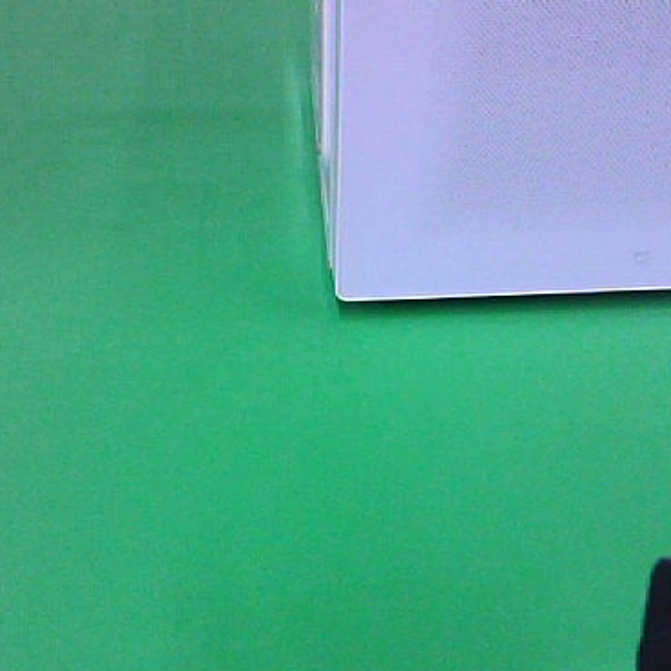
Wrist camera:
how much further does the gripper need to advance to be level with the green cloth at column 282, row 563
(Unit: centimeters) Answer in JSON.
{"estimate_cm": 25.9}

